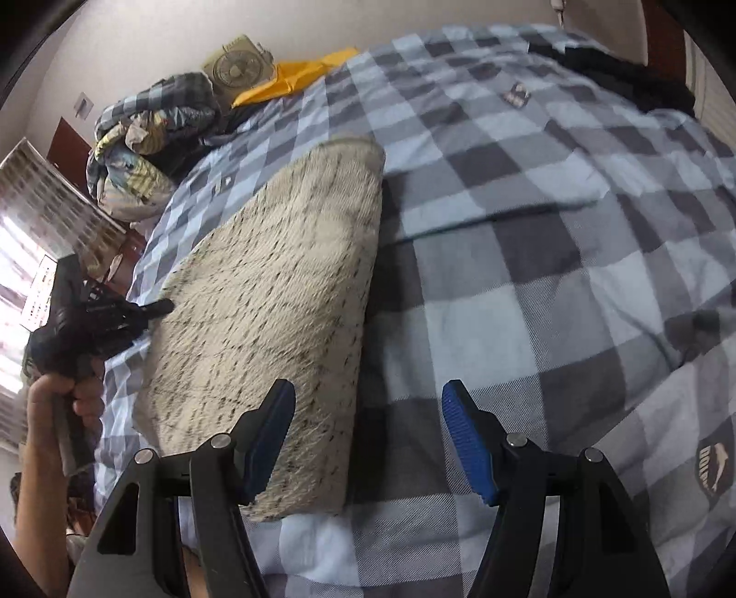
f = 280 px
Does the camera see the yellow sheet at a greater distance than point (482, 191)?

yep

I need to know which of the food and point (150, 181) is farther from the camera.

This photo doesn't show any food.

